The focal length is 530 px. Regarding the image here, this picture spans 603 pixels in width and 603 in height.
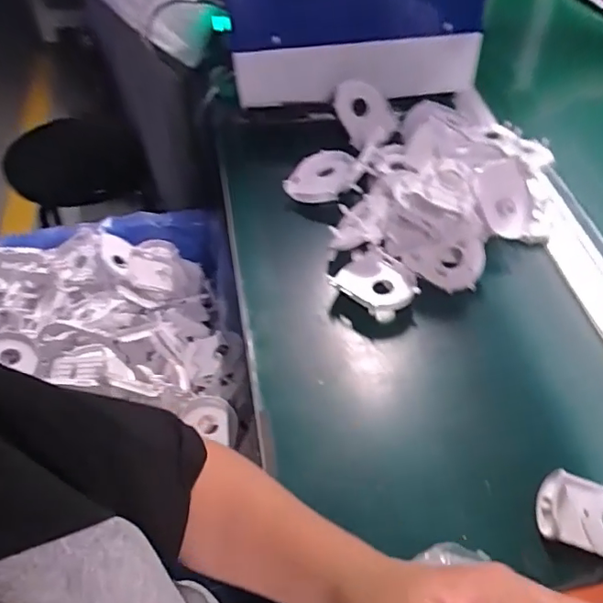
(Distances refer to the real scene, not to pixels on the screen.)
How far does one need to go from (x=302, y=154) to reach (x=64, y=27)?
1725 millimetres

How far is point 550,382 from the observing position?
1.966ft

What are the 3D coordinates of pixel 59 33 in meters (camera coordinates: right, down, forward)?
(-0.790, -0.867, 2.120)

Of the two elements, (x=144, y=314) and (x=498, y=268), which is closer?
(x=498, y=268)

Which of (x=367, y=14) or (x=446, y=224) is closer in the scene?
(x=446, y=224)

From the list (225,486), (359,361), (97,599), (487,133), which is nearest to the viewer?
(97,599)

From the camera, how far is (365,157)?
24.81 inches

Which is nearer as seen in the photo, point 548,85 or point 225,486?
point 225,486

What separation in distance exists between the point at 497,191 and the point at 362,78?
266 millimetres

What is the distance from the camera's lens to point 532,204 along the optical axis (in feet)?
1.967

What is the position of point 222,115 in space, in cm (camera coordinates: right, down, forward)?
(-9.7, -23.8, 78.7)

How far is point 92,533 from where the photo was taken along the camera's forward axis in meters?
0.231

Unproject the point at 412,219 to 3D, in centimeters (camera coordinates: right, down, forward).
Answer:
(11.6, -7.8, 54.5)

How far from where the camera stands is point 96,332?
715mm

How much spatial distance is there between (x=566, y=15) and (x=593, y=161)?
0.267 metres

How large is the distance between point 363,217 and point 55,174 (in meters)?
0.859

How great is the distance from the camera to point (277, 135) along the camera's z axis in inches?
29.68

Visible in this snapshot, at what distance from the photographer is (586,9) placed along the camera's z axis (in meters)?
1.046

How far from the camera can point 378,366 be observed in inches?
19.54

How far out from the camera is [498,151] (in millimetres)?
595

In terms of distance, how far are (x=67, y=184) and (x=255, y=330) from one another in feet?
2.808

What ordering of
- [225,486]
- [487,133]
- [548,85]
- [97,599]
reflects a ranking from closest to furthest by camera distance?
[97,599], [225,486], [487,133], [548,85]

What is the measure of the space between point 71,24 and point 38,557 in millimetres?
2201
